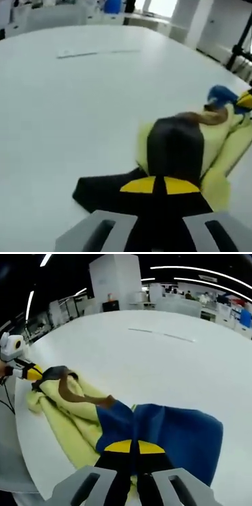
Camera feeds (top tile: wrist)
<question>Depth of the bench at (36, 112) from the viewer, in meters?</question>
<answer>0.205 meters</answer>
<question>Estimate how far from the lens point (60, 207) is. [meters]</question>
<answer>0.122 meters</answer>
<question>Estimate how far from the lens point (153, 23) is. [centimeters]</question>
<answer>242.3 centimeters</answer>
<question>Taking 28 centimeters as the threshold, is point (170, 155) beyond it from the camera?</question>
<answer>no</answer>
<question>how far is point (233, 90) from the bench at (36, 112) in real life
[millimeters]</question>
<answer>548 millimeters</answer>
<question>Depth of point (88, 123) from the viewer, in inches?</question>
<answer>8.1 inches</answer>
